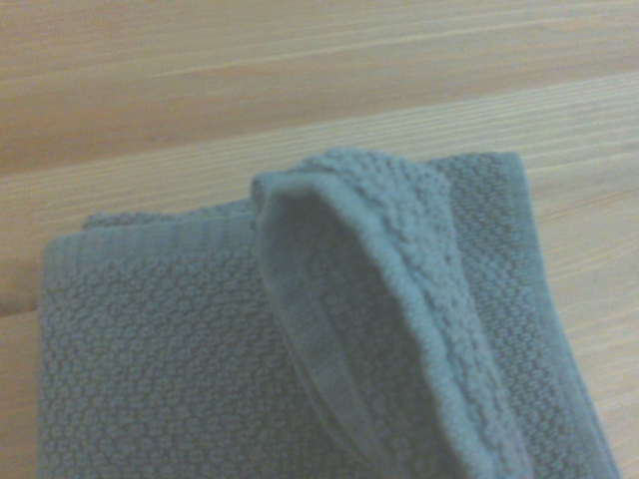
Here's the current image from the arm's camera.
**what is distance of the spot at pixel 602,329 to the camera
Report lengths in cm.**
26.2 cm.

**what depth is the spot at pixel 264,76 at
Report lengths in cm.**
28.1 cm.

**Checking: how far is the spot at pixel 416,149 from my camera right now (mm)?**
280 mm.

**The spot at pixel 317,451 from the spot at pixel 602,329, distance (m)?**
0.136 m.

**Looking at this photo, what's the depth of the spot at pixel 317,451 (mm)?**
216 mm.

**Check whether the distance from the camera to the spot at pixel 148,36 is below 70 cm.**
Yes.

